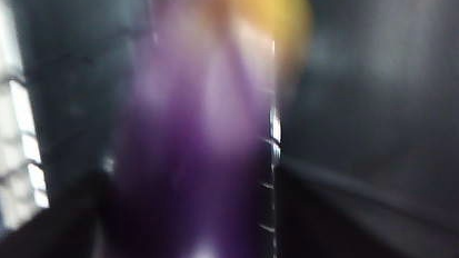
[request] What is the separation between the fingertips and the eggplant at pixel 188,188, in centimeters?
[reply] 2.2 centimeters.
